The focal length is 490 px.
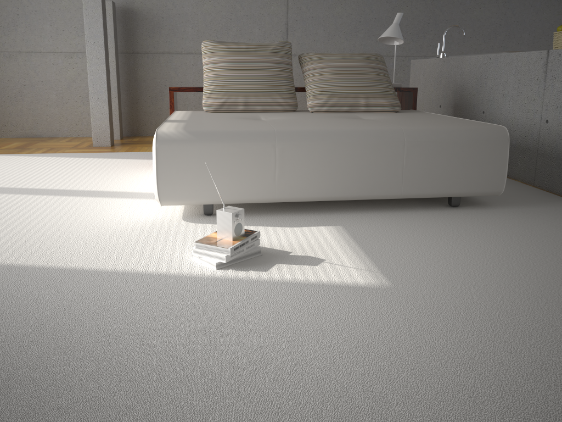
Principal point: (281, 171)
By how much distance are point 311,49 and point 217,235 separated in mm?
4901

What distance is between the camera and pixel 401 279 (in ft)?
6.57

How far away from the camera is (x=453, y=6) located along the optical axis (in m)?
6.80

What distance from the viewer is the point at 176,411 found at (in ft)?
3.98

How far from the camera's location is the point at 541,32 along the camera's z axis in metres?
7.05

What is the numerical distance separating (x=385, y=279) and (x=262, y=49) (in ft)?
8.76

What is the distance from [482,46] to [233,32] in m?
3.57

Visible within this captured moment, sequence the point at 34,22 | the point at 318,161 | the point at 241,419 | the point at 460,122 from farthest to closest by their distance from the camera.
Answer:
the point at 34,22 > the point at 460,122 > the point at 318,161 > the point at 241,419

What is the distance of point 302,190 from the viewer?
285 cm

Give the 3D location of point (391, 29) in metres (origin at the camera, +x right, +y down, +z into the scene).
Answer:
(1.03, -1.32, 4.52)

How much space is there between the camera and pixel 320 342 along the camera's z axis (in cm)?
153

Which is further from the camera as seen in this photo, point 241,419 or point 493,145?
point 493,145

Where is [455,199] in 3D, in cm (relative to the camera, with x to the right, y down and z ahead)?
(111, 18, 308)

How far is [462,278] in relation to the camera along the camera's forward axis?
2.02 metres

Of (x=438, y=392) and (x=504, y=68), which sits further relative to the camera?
(x=504, y=68)

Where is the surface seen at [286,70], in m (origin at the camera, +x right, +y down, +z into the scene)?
(0.04, -0.87, 4.12)

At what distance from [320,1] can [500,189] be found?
4.33 meters

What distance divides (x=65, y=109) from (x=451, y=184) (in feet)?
17.1

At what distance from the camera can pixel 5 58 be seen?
20.1ft

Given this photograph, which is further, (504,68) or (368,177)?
(504,68)

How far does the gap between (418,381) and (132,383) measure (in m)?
0.78

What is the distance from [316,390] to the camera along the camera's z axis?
4.25 feet

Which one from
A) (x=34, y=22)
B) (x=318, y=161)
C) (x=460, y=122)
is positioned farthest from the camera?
(x=34, y=22)
